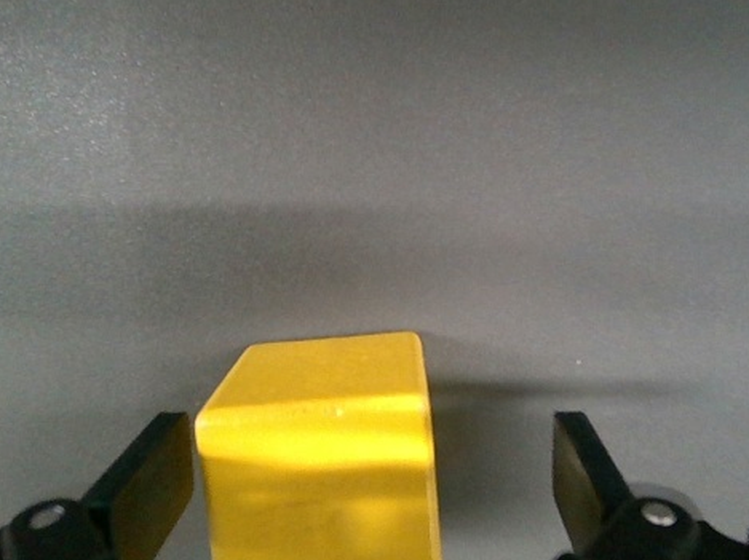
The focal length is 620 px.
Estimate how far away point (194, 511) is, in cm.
17.6
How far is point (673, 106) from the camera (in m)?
0.167
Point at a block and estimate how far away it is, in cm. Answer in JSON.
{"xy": [317, 449], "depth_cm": 12.3}
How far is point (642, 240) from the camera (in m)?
0.171
